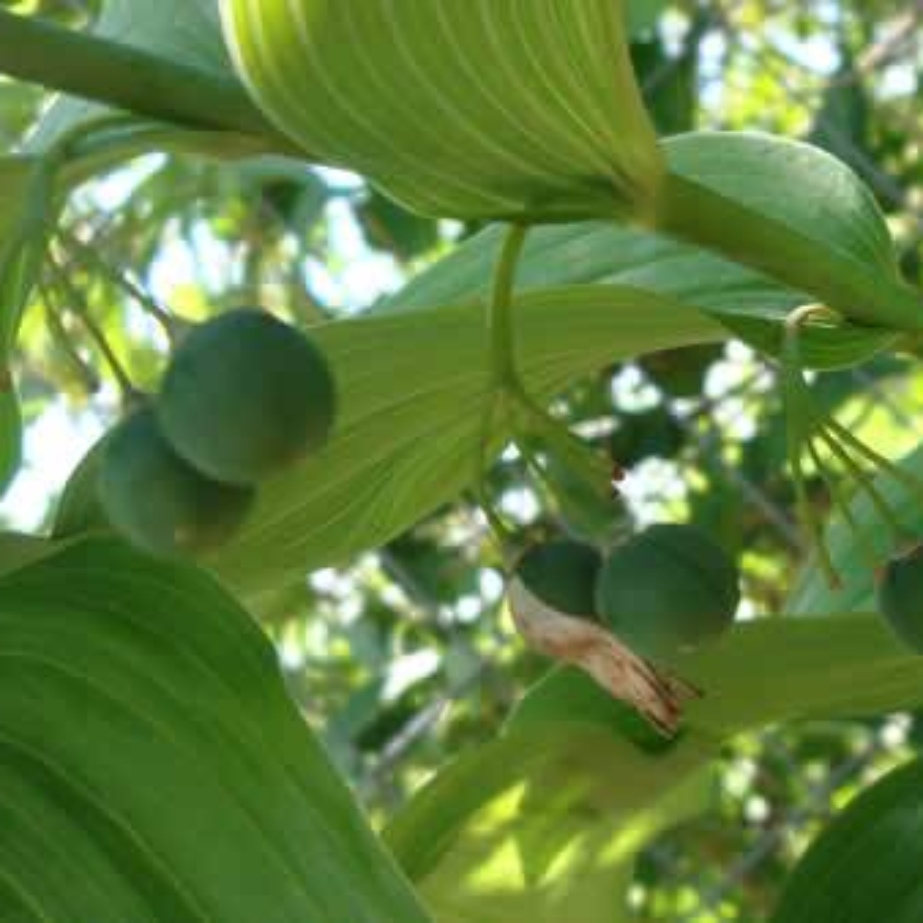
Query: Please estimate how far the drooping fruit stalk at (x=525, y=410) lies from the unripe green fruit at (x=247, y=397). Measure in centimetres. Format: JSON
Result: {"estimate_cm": 3.2}
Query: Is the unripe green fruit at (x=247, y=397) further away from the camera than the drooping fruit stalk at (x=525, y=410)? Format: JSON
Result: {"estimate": false}
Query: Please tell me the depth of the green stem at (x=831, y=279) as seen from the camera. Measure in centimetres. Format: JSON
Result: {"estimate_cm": 19.3}
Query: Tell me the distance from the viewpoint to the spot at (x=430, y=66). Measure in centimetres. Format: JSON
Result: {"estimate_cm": 17.7}
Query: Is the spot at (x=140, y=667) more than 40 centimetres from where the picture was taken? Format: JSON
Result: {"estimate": false}
